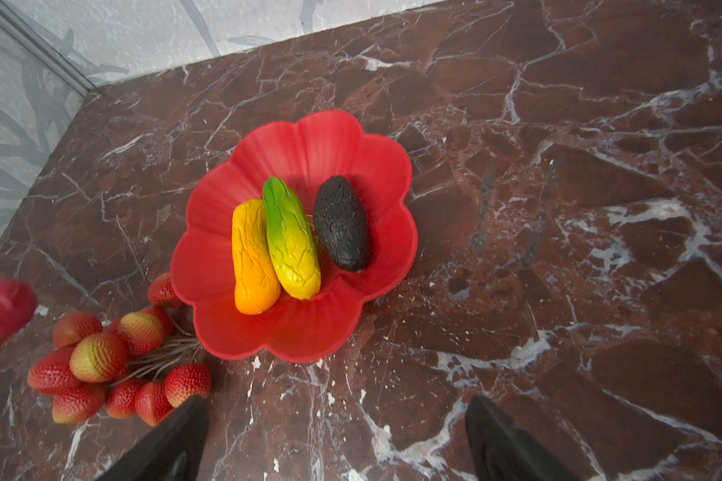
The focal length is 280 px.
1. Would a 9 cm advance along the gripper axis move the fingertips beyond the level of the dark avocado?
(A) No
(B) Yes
(A) No
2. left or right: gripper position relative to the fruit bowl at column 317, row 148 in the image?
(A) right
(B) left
(A) right
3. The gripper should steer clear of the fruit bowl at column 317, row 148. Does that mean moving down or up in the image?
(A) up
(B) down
(B) down
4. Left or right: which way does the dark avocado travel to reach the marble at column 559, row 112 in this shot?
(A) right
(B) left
(A) right
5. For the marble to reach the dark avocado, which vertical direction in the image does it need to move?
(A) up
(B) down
(B) down
